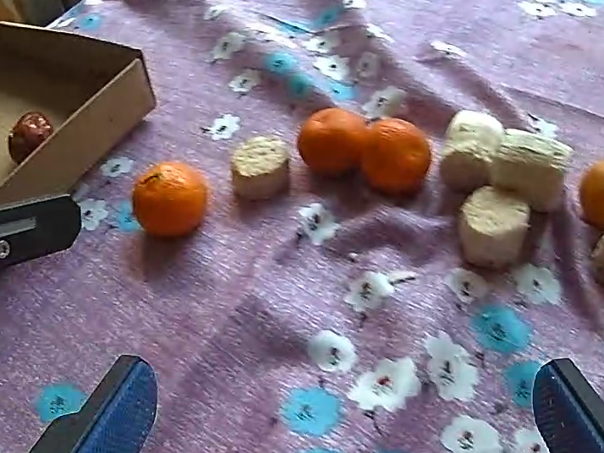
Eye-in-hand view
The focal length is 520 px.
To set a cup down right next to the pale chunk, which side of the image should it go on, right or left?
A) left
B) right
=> B)
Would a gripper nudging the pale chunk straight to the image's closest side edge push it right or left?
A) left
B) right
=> B)
